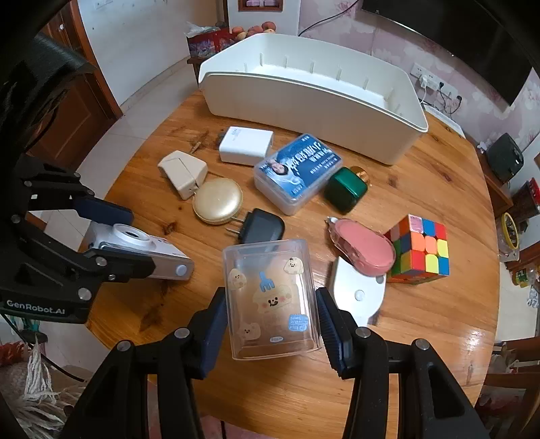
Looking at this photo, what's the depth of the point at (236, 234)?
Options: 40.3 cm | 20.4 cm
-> 20.4 cm
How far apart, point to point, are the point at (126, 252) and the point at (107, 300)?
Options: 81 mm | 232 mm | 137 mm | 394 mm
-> 137 mm
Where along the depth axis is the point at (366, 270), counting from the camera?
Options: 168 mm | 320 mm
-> 168 mm
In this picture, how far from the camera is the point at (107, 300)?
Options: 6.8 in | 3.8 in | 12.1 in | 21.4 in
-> 6.8 in
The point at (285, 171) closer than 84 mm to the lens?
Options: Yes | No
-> No
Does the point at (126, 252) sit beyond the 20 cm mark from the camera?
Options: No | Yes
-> No
